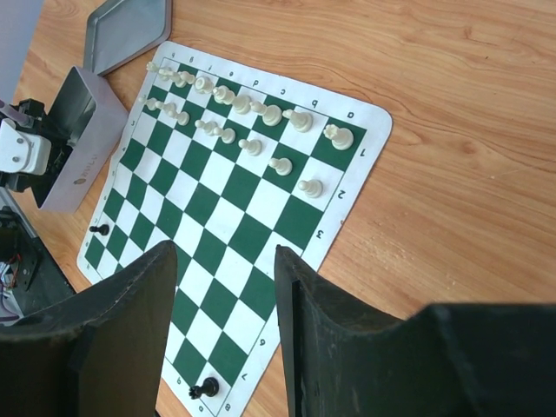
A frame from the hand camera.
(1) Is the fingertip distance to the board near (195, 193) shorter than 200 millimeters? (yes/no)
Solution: No
